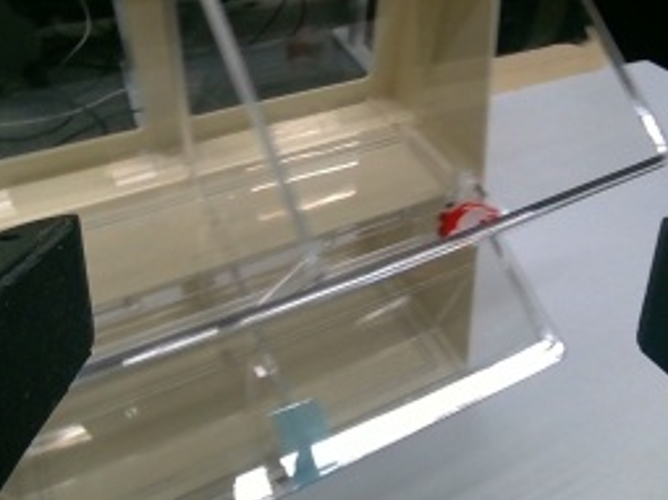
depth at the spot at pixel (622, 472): 30 cm
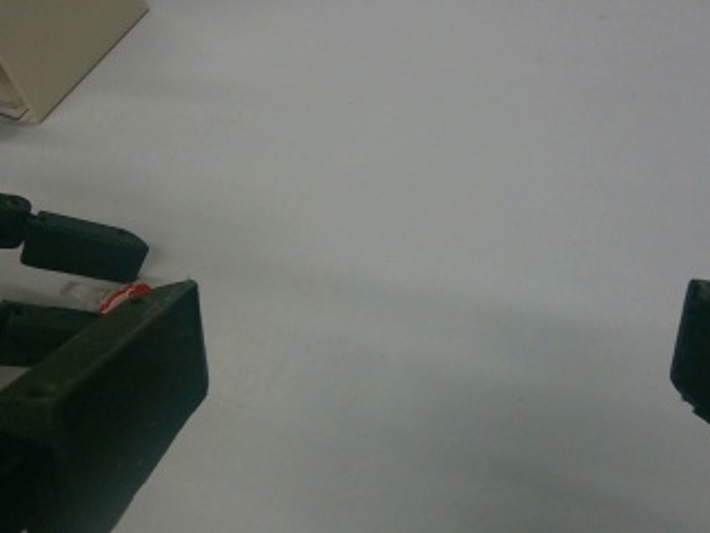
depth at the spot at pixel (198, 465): 16 cm
